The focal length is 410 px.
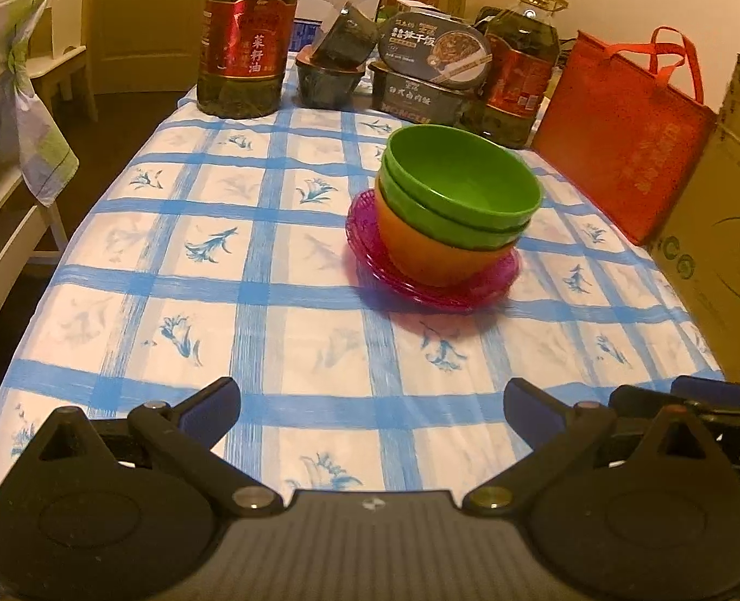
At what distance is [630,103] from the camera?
54.2cm

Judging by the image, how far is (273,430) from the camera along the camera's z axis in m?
0.284

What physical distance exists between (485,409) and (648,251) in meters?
0.533

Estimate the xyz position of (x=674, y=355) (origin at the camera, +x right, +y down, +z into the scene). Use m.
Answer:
(0.409, 0.079, 0.430)

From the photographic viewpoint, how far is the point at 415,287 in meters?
0.361

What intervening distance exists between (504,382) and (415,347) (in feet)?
0.294

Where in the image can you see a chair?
[9,102]

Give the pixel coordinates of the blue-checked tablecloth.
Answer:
(221, 276)

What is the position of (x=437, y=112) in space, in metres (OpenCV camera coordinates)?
(0.129, -0.356, 0.703)

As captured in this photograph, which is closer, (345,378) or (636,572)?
(636,572)

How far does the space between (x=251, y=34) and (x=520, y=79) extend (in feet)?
1.650

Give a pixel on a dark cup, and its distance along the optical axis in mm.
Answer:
(329, 81), 650 mm

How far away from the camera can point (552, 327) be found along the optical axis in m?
0.419

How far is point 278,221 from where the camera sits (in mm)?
445

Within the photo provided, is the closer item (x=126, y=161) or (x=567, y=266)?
(x=567, y=266)

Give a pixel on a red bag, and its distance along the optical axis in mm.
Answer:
(628, 129), 562 mm

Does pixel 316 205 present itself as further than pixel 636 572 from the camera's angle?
Yes

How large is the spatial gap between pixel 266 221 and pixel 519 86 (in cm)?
57.0

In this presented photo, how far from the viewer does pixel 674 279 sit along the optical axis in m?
0.548

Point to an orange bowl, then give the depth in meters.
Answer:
(432, 257), 0.344 meters

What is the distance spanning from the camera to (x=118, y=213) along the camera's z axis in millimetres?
399

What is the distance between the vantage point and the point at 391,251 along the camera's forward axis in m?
0.372
